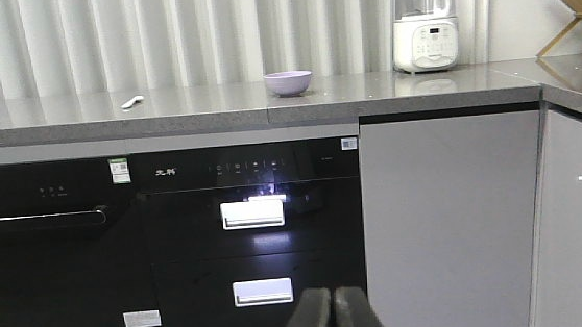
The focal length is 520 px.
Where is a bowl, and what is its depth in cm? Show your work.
Position in the image: (286, 83)
Endpoints: (266, 86), (309, 81)
Size in the image = √((309 - 266)² + (86 - 81)²) = 43 px
Real size ≈ 12.1 cm
Depth = focal length · real size / size in the image = 520 · 12.1 / 43 = 146.3 cm
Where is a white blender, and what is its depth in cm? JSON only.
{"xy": [425, 20], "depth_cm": 166.0}
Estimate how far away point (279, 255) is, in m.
1.44
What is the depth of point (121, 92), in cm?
184.6
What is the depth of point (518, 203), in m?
1.41
